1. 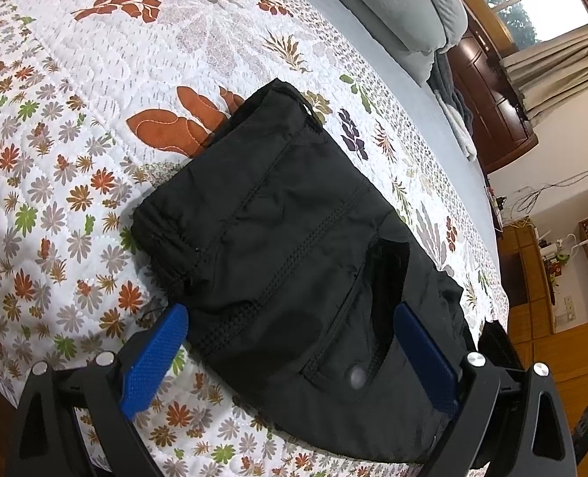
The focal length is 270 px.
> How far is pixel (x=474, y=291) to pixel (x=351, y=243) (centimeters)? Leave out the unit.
53.7
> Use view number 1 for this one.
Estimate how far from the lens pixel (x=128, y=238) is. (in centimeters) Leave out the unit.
11.0
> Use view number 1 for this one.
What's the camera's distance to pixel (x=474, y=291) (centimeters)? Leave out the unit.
51.5
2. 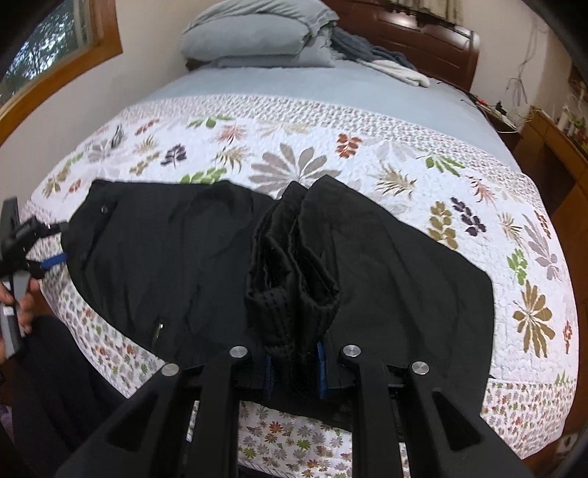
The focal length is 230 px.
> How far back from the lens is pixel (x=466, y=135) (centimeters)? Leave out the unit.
52.9
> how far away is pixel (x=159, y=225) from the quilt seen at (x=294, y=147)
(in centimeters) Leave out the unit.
31.3
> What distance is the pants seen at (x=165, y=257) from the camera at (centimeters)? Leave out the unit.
24.5
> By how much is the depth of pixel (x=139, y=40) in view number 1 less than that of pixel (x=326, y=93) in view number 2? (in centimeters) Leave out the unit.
49.3
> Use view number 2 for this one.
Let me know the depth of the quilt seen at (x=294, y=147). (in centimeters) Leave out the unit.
44.1
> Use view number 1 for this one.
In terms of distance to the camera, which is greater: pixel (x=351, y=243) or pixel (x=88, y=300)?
pixel (x=351, y=243)
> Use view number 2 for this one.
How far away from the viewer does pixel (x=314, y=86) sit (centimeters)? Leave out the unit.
66.0
